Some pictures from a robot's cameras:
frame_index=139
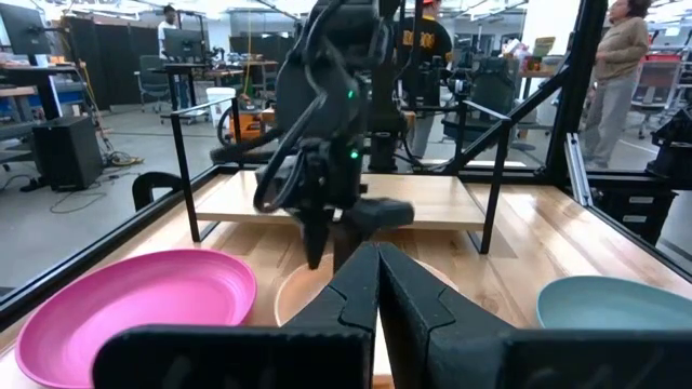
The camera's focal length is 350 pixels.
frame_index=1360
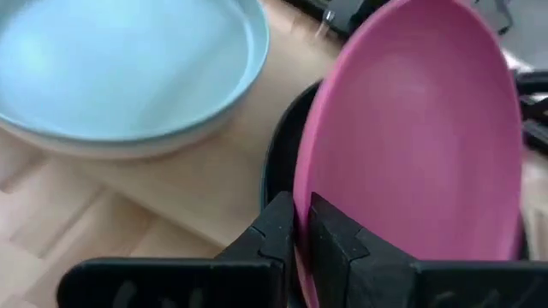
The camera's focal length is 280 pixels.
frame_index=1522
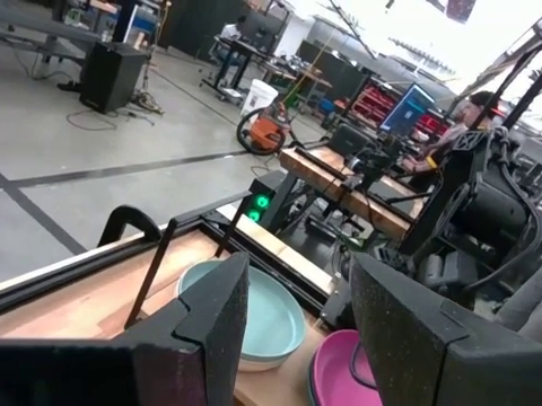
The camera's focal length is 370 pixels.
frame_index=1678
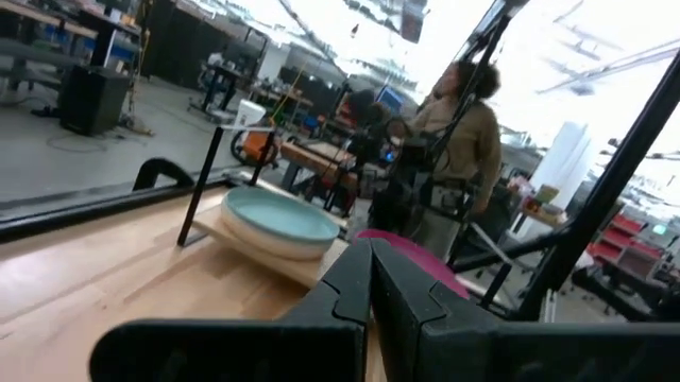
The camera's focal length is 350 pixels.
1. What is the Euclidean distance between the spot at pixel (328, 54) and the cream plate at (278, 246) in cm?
Around 464.6cm.
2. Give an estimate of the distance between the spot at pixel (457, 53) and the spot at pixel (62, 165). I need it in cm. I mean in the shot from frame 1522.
Close to 419.1cm.
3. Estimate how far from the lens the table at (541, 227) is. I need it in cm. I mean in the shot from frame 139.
The depth is 55.6cm.
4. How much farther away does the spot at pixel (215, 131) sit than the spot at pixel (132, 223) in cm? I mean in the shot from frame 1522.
I'd say 377.3cm.
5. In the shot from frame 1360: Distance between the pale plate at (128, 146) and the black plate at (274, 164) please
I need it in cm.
Somewhere around 8.0cm.
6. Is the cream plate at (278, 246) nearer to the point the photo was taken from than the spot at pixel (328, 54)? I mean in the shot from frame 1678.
yes
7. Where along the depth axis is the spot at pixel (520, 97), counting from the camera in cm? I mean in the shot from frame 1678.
407.8cm, roughly.
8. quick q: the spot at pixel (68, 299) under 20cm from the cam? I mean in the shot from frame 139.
no
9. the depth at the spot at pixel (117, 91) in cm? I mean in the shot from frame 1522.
It's about 330.6cm away.
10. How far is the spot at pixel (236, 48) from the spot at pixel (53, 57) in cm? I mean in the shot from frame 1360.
That's roughly 11.8cm.
